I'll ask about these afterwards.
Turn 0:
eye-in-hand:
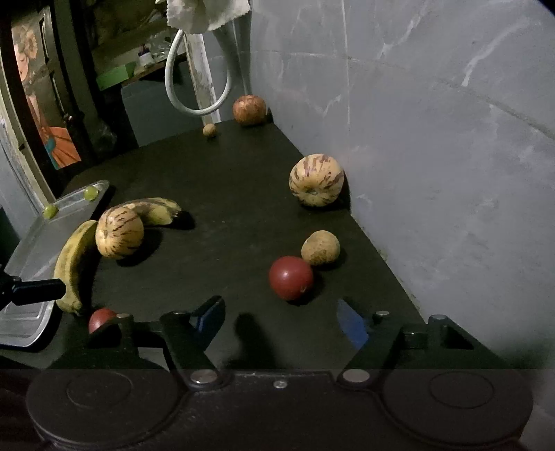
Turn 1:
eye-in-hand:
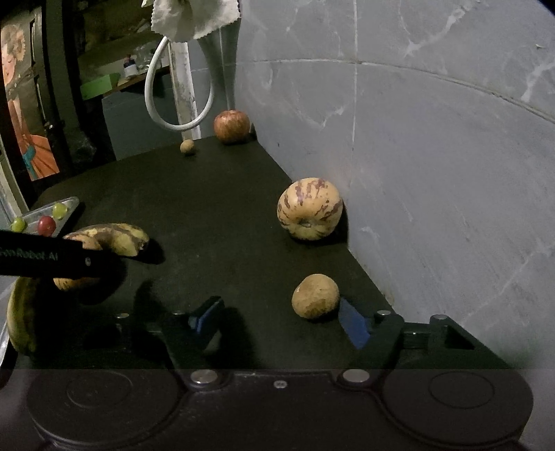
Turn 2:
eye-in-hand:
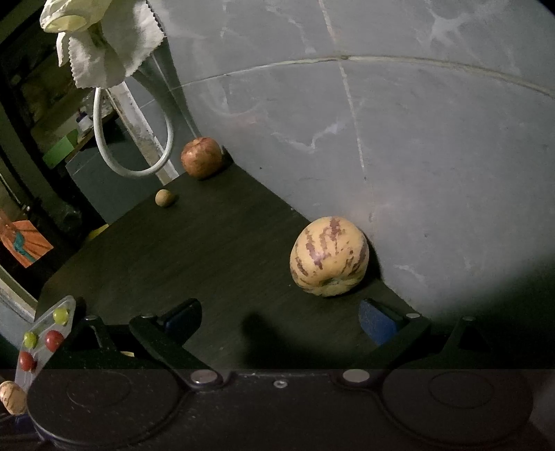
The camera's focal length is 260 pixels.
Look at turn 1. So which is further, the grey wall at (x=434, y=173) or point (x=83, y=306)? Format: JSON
{"value": "point (x=83, y=306)"}

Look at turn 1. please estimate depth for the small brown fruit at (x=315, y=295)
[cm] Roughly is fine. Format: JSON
{"value_cm": 15}

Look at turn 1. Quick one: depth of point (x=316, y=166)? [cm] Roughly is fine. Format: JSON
{"value_cm": 24}

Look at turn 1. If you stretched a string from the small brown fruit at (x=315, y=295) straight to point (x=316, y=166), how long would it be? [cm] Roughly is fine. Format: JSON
{"value_cm": 14}

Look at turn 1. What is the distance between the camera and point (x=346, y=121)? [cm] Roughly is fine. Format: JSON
{"value_cm": 17}

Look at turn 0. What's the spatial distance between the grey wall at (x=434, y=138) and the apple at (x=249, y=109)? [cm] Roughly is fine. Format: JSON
{"value_cm": 39}

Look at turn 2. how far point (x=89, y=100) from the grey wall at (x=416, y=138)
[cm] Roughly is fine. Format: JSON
{"value_cm": 212}

